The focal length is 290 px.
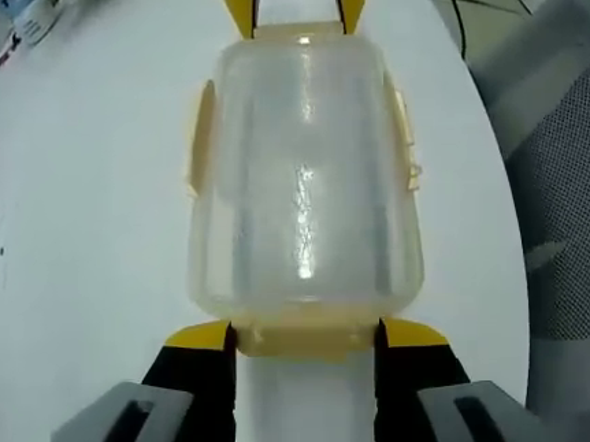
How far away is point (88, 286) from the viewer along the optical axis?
0.707 ft

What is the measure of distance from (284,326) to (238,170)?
0.104m

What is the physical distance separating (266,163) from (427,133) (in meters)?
0.149

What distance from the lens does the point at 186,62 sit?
0.901 ft

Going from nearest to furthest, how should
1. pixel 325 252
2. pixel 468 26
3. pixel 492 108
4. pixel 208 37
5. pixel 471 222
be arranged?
pixel 325 252, pixel 471 222, pixel 492 108, pixel 208 37, pixel 468 26

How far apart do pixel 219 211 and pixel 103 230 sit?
0.467ft

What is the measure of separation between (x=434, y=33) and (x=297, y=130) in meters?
0.246

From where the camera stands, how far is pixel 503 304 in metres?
0.182

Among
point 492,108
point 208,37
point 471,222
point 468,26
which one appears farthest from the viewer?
point 468,26

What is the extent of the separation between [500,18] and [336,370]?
231.6 centimetres

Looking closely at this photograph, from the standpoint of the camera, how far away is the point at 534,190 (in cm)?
20.9

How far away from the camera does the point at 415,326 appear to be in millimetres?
99

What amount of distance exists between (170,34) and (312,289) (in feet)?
1.151

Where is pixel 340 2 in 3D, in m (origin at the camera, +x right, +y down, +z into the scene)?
(0.027, -0.138, 0.144)

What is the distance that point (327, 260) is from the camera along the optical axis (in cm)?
16.8

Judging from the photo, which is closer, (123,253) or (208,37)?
(123,253)

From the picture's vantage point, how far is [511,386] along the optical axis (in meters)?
0.161

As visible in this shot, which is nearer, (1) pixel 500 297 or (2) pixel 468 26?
(1) pixel 500 297

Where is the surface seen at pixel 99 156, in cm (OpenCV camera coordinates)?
(-21.0, -6.0, 25.2)

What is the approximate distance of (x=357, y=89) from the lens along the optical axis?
179 millimetres

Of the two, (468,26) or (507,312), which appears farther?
(468,26)

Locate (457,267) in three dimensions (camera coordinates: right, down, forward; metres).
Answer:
(0.123, 0.039, 0.196)

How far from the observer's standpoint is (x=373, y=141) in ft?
0.577
